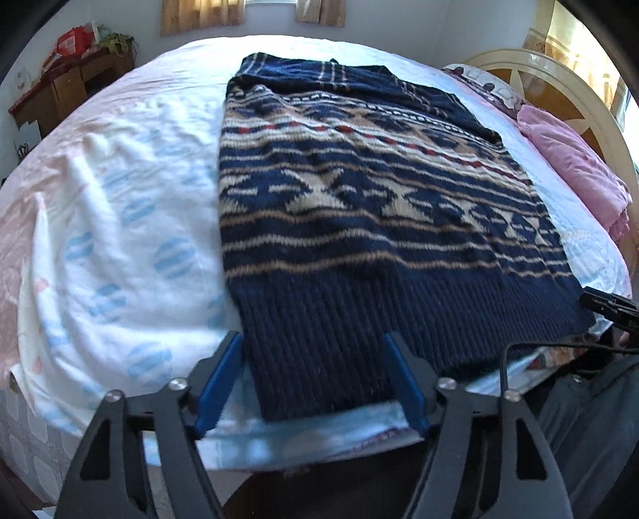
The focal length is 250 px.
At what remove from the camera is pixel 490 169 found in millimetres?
236

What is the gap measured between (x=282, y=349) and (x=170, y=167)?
0.169 m

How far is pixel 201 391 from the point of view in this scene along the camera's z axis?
6.9 cm

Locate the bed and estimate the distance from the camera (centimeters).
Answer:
(119,223), 13.4 centimeters

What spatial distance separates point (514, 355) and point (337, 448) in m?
0.133

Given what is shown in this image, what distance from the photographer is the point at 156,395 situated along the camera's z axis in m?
0.062

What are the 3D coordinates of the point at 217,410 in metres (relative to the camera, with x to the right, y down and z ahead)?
(-0.035, 0.050, 0.074)

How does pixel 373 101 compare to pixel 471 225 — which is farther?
pixel 373 101

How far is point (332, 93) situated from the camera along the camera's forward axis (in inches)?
10.32

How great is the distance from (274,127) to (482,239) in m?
0.210

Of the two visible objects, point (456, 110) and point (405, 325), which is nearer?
point (405, 325)

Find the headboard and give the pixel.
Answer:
[559, 83]

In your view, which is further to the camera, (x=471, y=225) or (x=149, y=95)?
(x=149, y=95)

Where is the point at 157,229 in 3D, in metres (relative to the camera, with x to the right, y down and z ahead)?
(-0.105, -0.029, 0.140)

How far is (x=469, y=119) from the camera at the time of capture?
32.3cm

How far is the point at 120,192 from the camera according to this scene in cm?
14.4

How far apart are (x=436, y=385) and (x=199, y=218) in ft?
0.524

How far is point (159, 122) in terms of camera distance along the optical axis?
202 millimetres

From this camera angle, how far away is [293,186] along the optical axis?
162 millimetres
